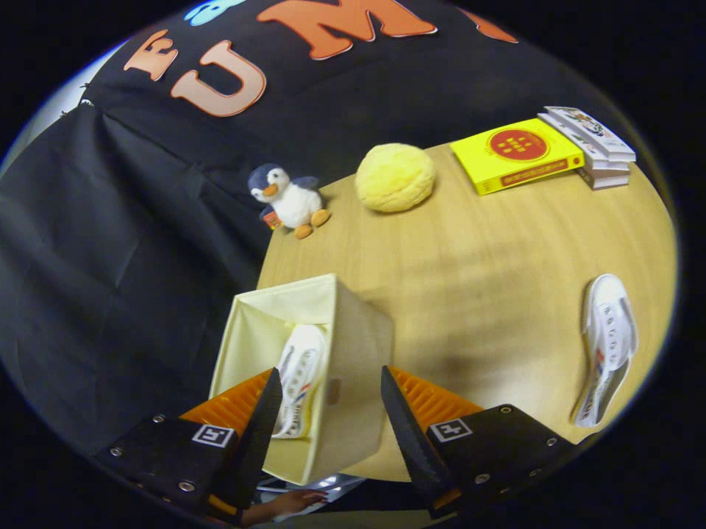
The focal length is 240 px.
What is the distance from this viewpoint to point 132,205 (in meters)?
0.55

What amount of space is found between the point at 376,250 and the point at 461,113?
46.3cm

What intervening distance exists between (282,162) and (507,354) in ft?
2.67

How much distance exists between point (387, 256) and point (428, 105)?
449 mm

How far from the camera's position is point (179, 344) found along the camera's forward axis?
624 millimetres

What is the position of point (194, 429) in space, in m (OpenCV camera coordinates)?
(-0.060, 0.074, 0.056)

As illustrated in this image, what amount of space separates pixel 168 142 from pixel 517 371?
3.843ft

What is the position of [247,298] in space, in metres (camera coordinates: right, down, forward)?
(-0.147, 0.054, 0.312)

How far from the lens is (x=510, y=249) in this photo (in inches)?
12.62

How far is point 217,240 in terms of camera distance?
791 millimetres

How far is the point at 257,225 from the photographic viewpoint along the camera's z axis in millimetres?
889

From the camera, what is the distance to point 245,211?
0.85 meters

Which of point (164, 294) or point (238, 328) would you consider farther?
point (164, 294)

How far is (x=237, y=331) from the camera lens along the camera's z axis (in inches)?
11.88

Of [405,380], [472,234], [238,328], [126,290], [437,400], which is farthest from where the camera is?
[126,290]

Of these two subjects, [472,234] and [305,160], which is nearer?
[472,234]

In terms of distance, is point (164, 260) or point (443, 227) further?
point (164, 260)

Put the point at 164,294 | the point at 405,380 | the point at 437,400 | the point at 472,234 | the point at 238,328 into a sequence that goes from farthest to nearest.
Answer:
the point at 164,294 > the point at 472,234 > the point at 238,328 > the point at 405,380 > the point at 437,400

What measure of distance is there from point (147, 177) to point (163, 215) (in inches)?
7.54

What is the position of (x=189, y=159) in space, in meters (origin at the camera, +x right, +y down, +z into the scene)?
(-0.589, -0.462, 0.663)

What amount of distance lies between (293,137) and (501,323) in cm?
72.1

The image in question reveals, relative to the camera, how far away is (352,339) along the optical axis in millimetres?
238

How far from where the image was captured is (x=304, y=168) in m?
0.72
